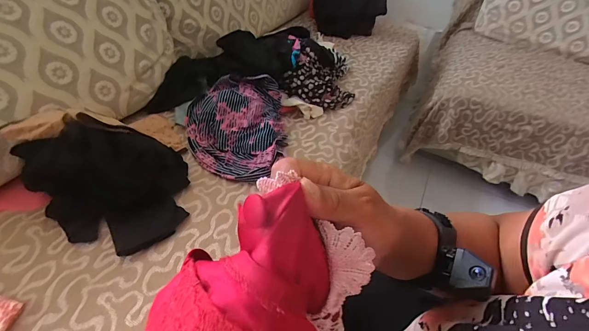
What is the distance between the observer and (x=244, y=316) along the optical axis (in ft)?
0.486

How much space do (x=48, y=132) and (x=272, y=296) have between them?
22.30 inches

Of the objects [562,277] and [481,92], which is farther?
[481,92]

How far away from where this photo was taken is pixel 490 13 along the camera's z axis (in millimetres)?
1206

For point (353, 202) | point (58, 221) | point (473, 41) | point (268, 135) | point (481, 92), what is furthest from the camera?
point (473, 41)

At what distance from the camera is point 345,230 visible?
19.3 centimetres

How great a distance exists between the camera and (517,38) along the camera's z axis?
118.6cm

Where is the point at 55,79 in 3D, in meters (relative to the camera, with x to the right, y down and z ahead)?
(-0.472, -0.171, 0.599)

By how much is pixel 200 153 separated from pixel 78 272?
31.0 centimetres

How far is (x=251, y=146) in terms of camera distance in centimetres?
69.2

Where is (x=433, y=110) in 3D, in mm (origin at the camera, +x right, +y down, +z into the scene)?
(510, -204, 1112)

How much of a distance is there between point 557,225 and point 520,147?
0.953 metres

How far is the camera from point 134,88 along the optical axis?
73.1 cm

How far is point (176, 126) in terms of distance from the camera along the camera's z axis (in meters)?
0.759

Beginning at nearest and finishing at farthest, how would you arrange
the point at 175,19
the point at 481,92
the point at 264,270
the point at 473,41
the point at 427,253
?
the point at 264,270, the point at 427,253, the point at 175,19, the point at 481,92, the point at 473,41

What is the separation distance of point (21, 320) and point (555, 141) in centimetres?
136.4

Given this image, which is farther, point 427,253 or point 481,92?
point 481,92

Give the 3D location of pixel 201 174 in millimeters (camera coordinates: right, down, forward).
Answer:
(-199, 20, 647)

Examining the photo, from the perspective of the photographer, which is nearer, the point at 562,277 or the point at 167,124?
the point at 562,277

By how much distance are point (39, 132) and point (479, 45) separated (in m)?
1.413

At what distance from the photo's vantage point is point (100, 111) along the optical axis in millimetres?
664

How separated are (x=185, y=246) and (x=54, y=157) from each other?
0.860 ft

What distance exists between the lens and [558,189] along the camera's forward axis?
105.3 cm
